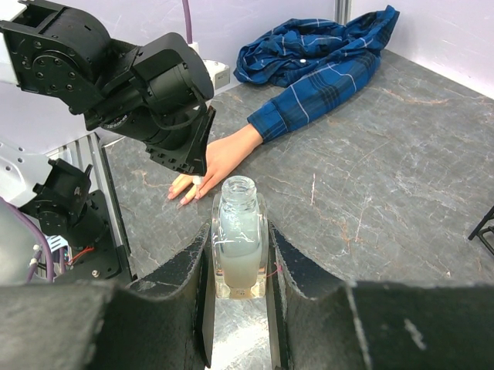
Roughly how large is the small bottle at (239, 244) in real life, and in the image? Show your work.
True size ≈ 4.9 cm
Edge pixels: (239, 176), (239, 298)
Size in the image = 298 - 176 = 122 px
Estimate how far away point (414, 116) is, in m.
0.565
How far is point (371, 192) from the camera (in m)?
0.477
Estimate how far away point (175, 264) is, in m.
0.098
